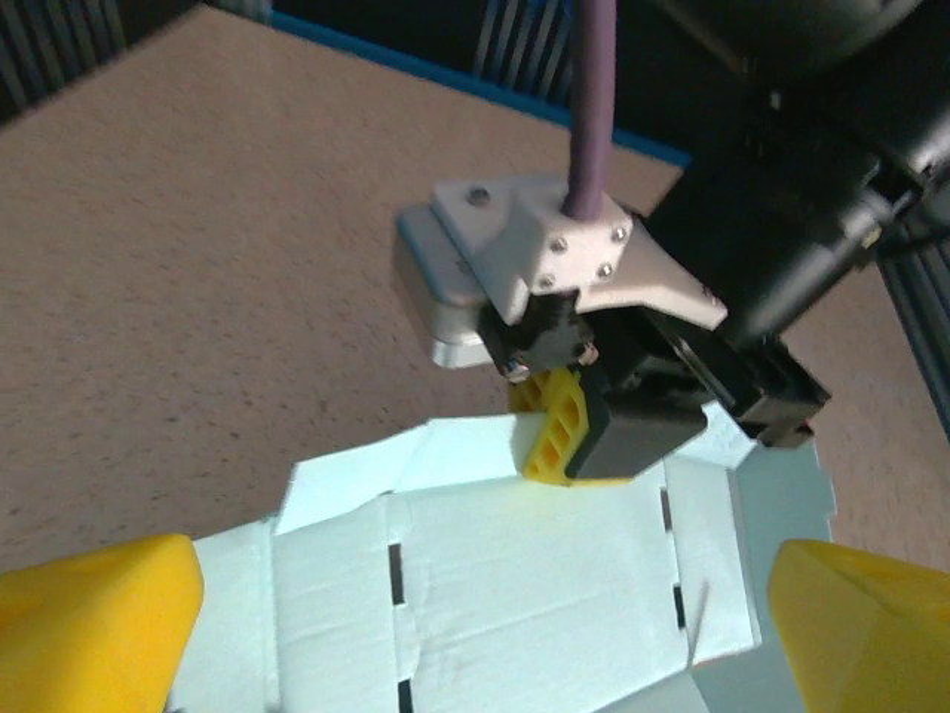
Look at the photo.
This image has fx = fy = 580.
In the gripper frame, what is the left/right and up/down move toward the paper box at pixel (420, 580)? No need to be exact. 2 cm to the left, 9 cm down
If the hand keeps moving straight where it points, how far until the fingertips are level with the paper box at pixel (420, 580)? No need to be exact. 8 cm
